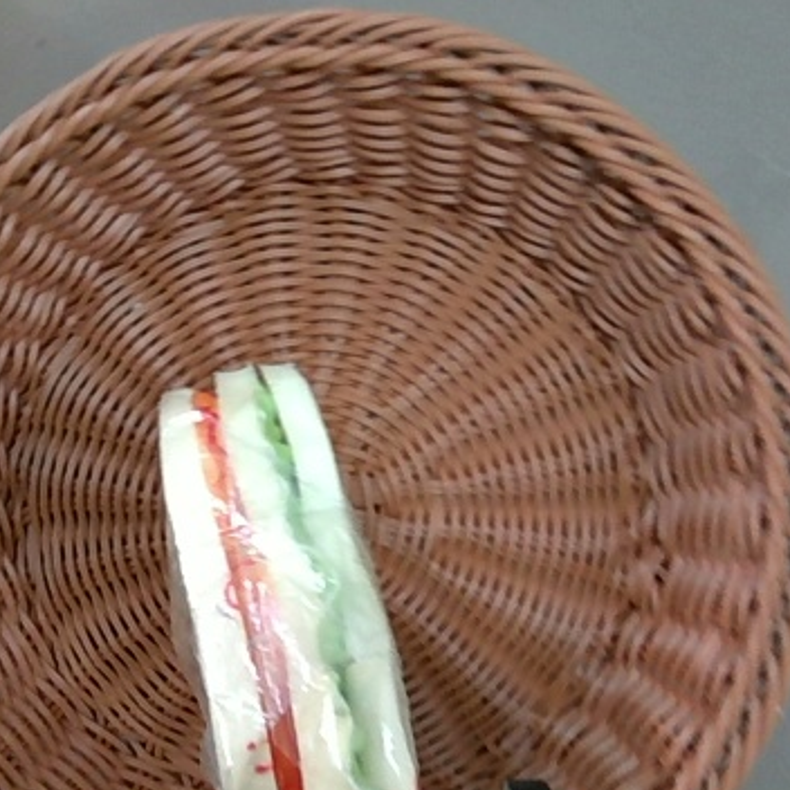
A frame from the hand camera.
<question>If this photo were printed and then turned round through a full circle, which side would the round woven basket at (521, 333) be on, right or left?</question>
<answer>right</answer>
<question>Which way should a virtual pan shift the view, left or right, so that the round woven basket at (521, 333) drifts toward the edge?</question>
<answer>left</answer>
